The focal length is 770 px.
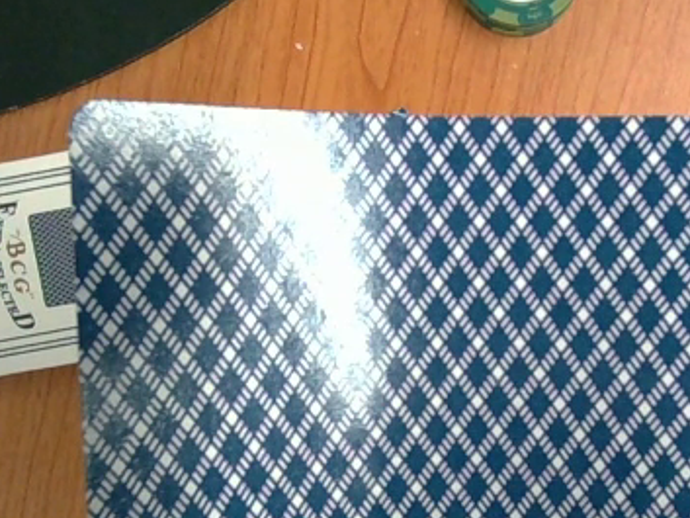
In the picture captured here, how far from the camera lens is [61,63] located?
261mm

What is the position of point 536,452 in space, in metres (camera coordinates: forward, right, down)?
(0.072, 0.019, 0.019)

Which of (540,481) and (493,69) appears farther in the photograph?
(493,69)

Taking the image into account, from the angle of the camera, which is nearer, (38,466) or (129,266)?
(129,266)

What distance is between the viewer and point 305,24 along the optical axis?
257 mm

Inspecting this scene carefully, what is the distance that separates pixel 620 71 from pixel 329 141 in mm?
207

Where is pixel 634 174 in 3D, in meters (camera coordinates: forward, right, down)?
(0.073, 0.028, -0.008)

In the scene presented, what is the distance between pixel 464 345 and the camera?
0.237 ft

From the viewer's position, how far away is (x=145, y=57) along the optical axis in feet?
0.86

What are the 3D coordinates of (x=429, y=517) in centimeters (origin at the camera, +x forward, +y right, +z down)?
(7.2, 0.8, 2.5)

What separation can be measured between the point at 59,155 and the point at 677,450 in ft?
0.70

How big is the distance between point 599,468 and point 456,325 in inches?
0.80

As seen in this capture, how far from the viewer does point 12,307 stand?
0.793 ft

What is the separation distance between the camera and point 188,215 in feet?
0.23

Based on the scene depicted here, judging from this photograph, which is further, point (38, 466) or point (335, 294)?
point (38, 466)

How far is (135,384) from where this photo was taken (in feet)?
0.23

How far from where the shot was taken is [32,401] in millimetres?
262

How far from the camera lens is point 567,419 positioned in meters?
0.07

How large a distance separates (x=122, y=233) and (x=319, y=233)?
17 millimetres

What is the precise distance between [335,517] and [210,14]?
21.8cm

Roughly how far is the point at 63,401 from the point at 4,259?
0.05 m
